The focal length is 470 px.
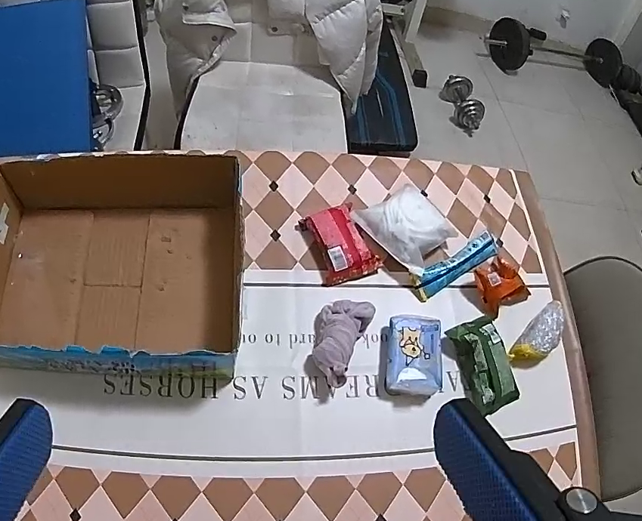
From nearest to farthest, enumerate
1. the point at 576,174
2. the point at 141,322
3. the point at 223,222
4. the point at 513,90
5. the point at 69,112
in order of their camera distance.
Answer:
the point at 141,322 → the point at 223,222 → the point at 69,112 → the point at 576,174 → the point at 513,90

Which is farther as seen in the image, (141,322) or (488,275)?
(488,275)

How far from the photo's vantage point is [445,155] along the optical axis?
178.3cm

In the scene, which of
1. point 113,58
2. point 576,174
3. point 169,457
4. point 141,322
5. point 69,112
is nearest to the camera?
point 169,457

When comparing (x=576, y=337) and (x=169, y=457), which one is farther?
(x=576, y=337)

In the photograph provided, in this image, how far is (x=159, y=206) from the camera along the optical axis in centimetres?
61.7

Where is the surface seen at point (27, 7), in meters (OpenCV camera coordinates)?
(-0.670, -0.618, 0.821)

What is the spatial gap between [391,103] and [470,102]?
1.301ft

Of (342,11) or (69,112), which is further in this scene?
(342,11)

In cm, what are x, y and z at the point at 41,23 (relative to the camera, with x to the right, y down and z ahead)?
(-63.7, -57.7, 85.1)

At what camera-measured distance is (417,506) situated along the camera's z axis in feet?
1.65

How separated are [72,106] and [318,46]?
2.154ft

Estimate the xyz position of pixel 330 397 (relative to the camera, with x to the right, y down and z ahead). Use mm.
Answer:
(15, 166, 548)

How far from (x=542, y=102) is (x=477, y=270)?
6.445ft

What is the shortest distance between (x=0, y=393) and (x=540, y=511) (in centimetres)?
60.0

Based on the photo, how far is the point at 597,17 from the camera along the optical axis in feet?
7.23

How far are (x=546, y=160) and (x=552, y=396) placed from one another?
5.294ft

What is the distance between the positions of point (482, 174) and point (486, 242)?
0.496ft

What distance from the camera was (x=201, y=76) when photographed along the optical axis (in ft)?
3.91

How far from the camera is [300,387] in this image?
1.796ft

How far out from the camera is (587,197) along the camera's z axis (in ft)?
6.10

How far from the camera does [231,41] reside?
3.842ft

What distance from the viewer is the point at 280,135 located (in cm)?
112.8
